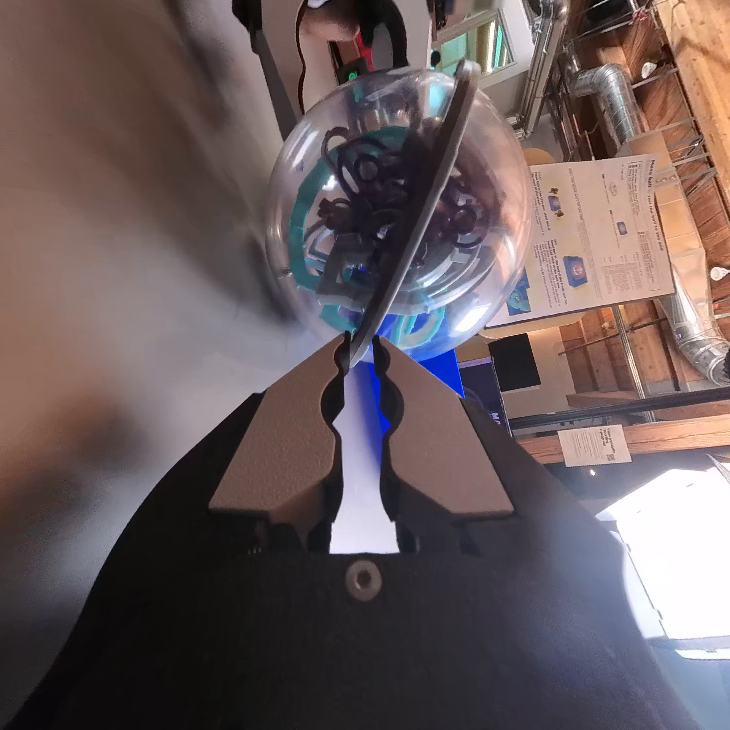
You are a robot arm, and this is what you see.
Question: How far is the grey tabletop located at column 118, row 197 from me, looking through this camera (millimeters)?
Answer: 110 mm or so.

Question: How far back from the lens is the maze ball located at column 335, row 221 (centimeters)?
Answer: 14.2 cm, roughly.

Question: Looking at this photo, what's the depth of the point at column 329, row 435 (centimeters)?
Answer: 8.1 cm, roughly.

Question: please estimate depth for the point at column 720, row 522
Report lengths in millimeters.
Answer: About 431 mm from the camera.

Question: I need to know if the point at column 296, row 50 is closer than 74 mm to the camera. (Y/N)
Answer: N.

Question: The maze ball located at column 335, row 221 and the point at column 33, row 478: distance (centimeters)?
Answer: About 13.4 cm, straight-line.

